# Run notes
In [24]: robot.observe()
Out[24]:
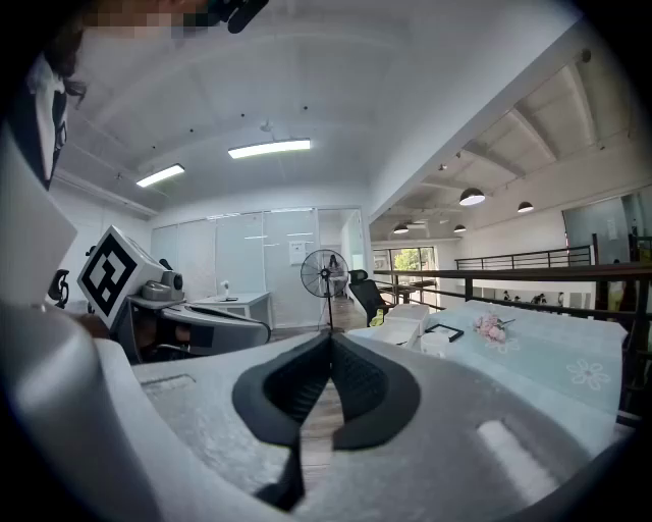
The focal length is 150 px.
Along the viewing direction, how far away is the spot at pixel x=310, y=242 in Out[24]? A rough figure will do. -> 3.0 m.
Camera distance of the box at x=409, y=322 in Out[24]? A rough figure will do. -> 0.7 m.
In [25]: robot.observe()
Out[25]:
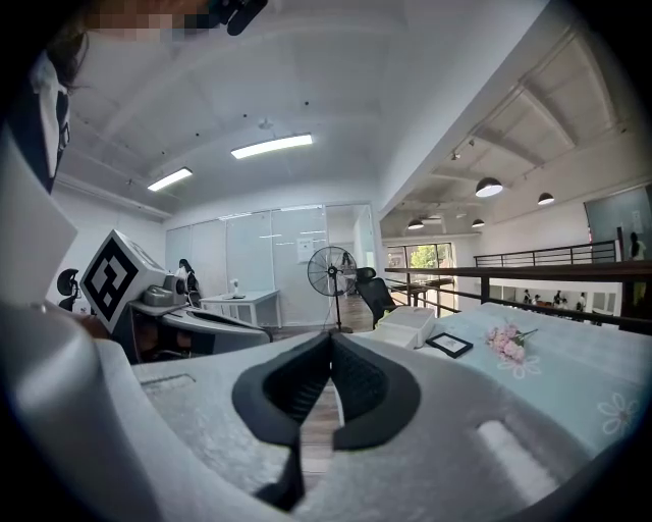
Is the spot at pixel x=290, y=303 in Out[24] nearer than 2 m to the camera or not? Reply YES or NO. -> NO.
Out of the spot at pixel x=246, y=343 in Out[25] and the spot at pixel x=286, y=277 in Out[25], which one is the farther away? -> The spot at pixel x=286, y=277 in Out[25].
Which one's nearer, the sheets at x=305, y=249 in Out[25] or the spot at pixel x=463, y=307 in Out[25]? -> The sheets at x=305, y=249 in Out[25].
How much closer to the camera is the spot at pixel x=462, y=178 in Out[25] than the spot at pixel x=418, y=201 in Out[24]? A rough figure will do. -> 1.8 m.
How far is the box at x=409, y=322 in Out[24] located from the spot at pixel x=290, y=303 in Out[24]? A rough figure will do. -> 2.6 m.
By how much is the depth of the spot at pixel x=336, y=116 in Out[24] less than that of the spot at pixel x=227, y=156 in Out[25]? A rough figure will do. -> 0.4 m.
